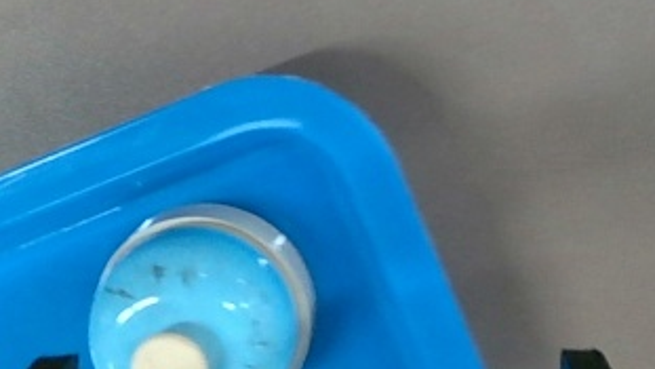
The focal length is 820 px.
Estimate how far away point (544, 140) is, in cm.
24.3
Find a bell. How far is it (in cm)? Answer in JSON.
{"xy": [203, 315], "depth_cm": 21.4}
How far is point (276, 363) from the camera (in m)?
0.223
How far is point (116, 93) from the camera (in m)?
0.248
